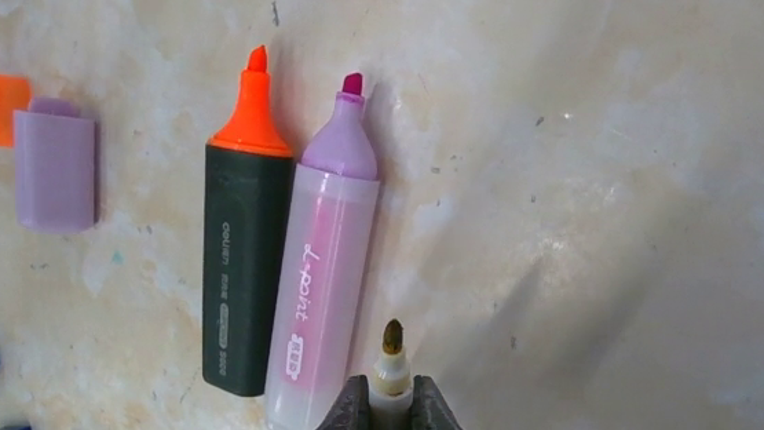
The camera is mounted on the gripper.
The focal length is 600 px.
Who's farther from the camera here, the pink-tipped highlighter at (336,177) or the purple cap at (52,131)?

The purple cap is further away.

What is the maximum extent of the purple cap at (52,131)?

Approximately 1.8 inches.

